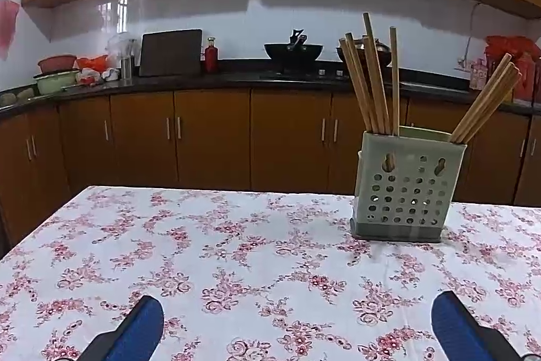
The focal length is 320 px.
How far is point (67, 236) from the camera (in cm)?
37.0
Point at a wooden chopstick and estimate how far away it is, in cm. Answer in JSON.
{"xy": [352, 76], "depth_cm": 32.9}
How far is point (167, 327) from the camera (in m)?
0.262
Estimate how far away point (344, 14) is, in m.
1.786
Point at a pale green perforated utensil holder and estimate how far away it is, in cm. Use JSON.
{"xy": [408, 176], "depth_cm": 38.8}
